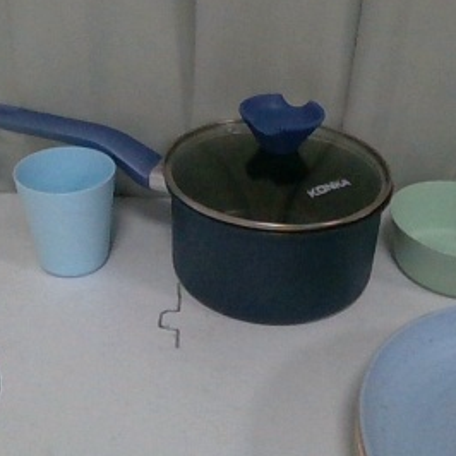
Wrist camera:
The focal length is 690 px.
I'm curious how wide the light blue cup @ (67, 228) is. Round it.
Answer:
6cm
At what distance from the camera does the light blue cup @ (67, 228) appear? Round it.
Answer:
51cm
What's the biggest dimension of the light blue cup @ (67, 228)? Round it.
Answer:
10cm
